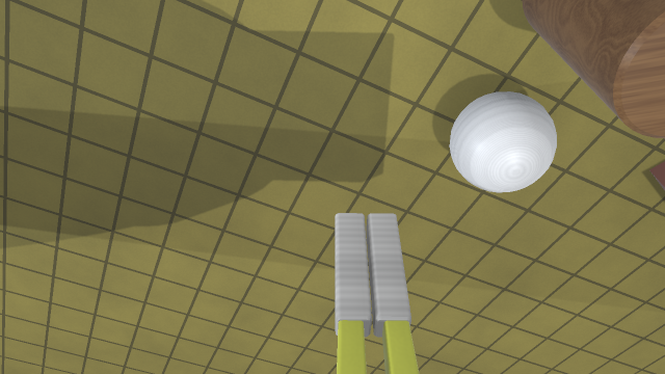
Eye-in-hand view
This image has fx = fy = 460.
Query: Along the viewing direction, how far away is the cylinder at pixel x=611, y=52? Use a full sentence.
Result: Measured from the camera, the cylinder at pixel x=611, y=52 is 0.111 metres away.
Query: Need depth of the ball at pixel x=503, y=141 from the camera. Use a full sentence.
Result: The camera sees the ball at pixel x=503, y=141 at a depth of 0.165 metres.
Query: Which is nearer to the camera, would you say: the spot at x=7, y=275 or the spot at x=196, y=189? Use a full sentence.
Result: For the spot at x=7, y=275 versus the spot at x=196, y=189, closer to the camera is the spot at x=196, y=189.
Query: Compare the depth of the spot at x=377, y=45 and the spot at x=311, y=329; which is closer to the camera? Use a full sentence.
Result: Of the spot at x=311, y=329 and the spot at x=377, y=45, the one nearer the lens is the spot at x=377, y=45.
Query: please estimate depth for the spot at x=591, y=9
Use a full sentence.
Result: The camera sees the spot at x=591, y=9 at a depth of 0.122 metres.
